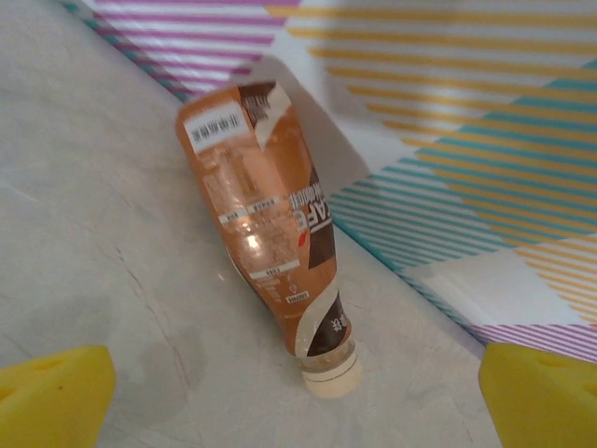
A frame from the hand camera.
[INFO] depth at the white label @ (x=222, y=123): 15.6 centimetres
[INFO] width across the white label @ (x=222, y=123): 1.4 centimetres
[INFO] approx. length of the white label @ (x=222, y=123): 2.6 centimetres
